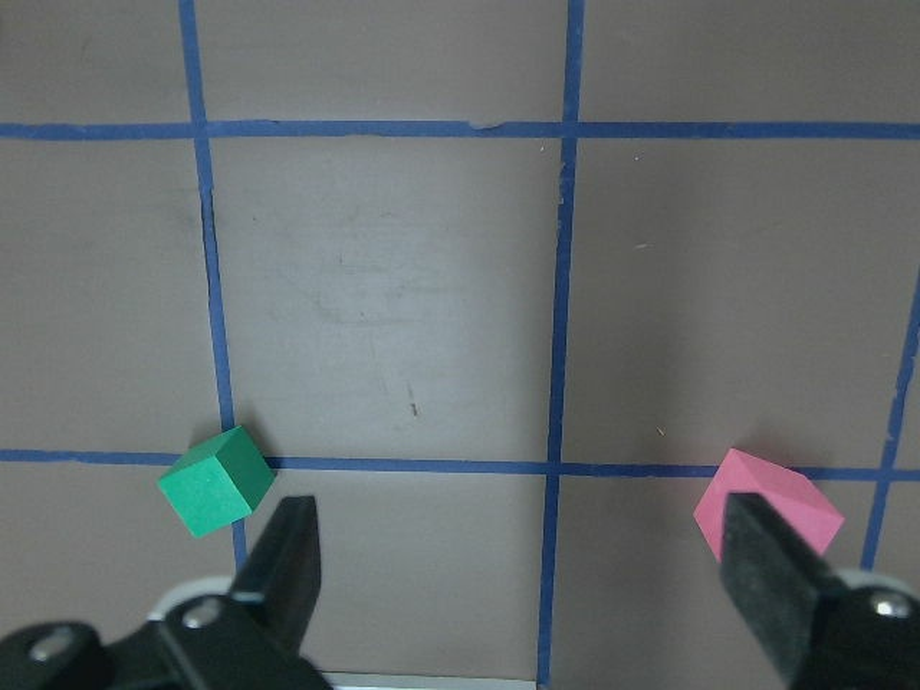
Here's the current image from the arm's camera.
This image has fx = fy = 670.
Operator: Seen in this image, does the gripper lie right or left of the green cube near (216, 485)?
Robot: Right.
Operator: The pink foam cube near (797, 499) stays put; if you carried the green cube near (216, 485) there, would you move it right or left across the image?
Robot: Right.
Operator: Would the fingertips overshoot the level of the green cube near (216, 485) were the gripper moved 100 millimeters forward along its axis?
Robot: No.
